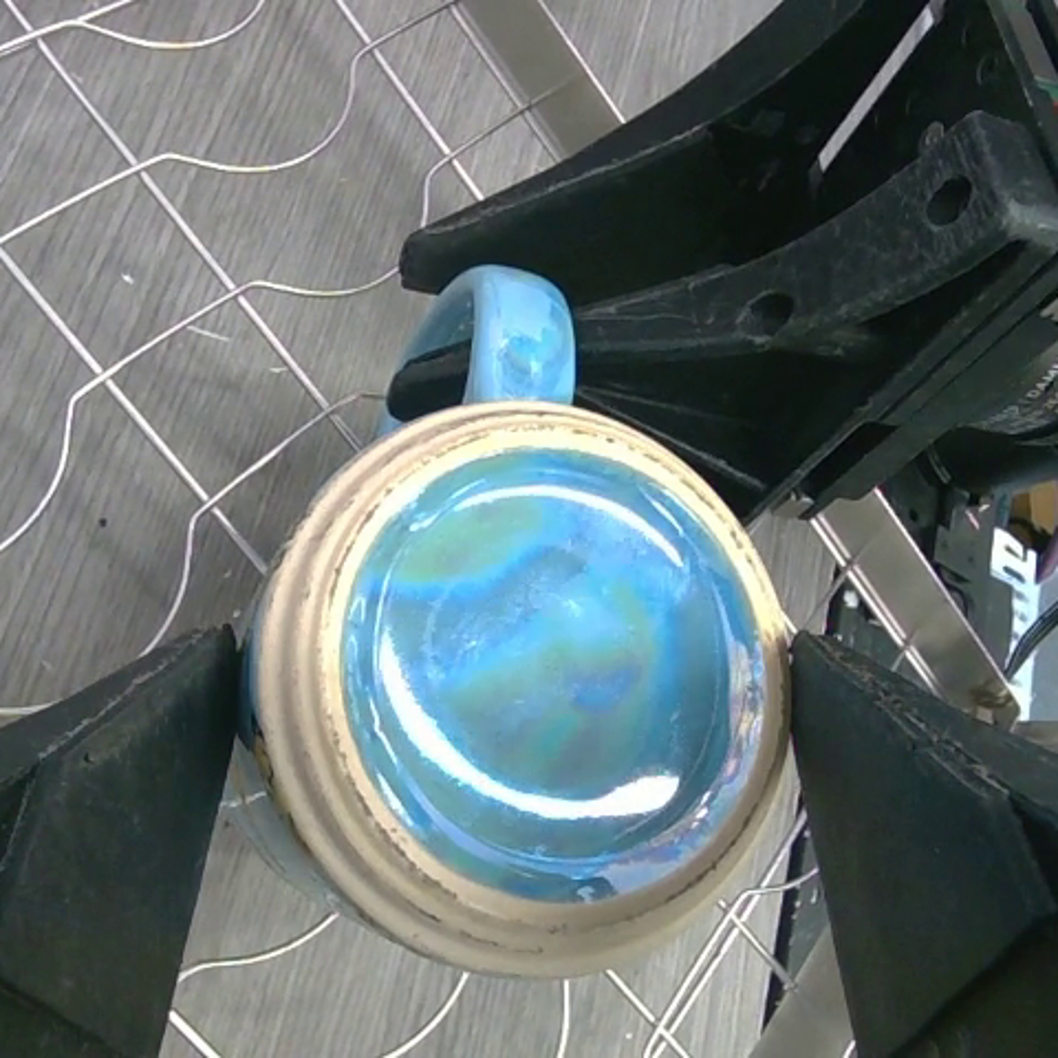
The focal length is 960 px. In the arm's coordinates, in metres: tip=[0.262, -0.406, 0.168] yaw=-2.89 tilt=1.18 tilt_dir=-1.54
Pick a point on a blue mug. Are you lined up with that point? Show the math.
Blue mug: pixel (521, 633)
Where the gripper would land if it went straight down: (508, 649)
Offset right in the image ~ -0.005 m
Offset up in the image ~ 0.000 m
Image right, in the arm's axes = (cos(yaw), sin(yaw)) = (cos(-2.89), sin(-2.89)) = (-0.969, -0.249)
Image up, in the arm's axes = (-sin(yaw), cos(yaw)) = (0.249, -0.969)
Move = offset right * image right + offset up * image up = -0.005 * (-0.969, -0.249) + 0.000 * (0.249, -0.969) = (0.005, 0.001) m
New position = tip + move = (0.262, -0.406) + (0.005, 0.001) = (0.267, -0.405) m
Length of the move = sqrt(0.005**2 + 0.001**2) = 0.005 m
Lined up (within 0.02 m)? 0.005 < 0.02, so yes
